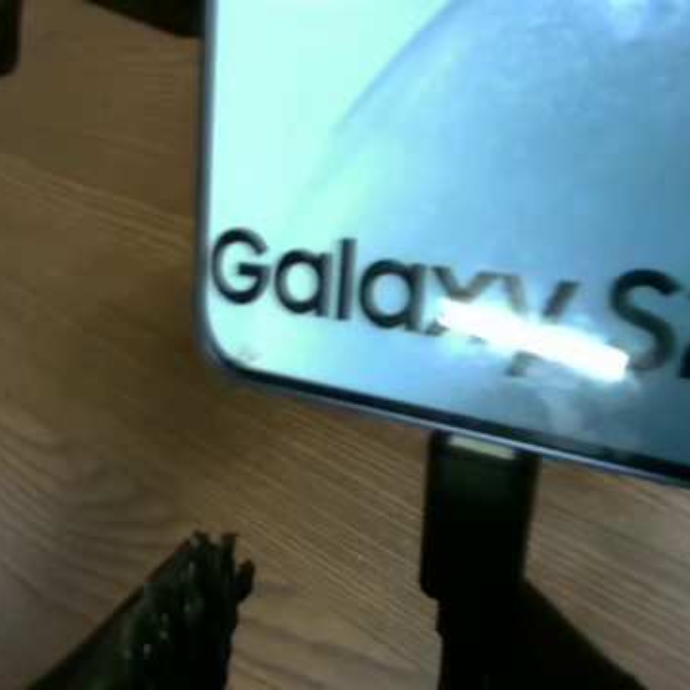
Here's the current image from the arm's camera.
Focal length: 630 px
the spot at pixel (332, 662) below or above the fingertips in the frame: below
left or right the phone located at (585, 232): right
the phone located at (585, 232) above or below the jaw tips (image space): above
